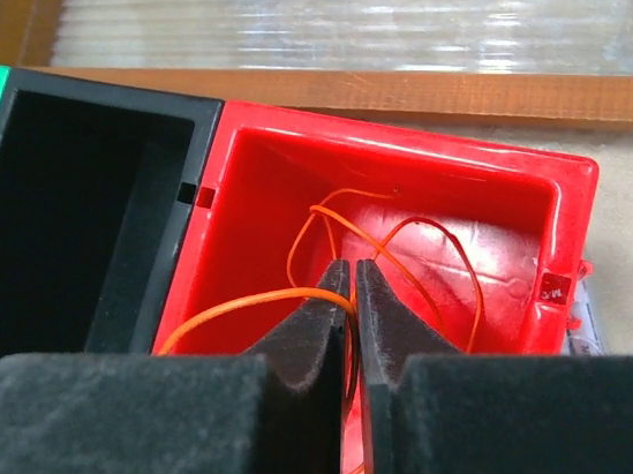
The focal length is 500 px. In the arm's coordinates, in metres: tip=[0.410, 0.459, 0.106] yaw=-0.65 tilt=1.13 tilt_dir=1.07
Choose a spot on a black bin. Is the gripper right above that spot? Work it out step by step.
Black bin: at (54, 288)
Going straight down, the gripper lands at: (412, 288)
Offset right in the image ≈ -0.176 m
Offset up in the image ≈ 0.000 m
Image right, in the arm's axes = (cos(yaw), sin(yaw)) = (cos(-0.65), sin(-0.65)) = (0.796, -0.605)
Image up, in the arm's axes = (-sin(yaw), cos(yaw)) = (0.605, 0.796)
Move = offset right * image right + offset up * image up = -0.176 * (0.796, -0.605) + 0.000 * (0.605, 0.796) = (-0.140, 0.106) m
New position = tip + move = (0.410, 0.459) + (-0.140, 0.106) = (0.270, 0.565) m
Length of the move = sqrt((-0.140)^2 + 0.106^2) = 0.176 m
Lined up (within 0.02 m)? 0.176 >= 0.02, so no
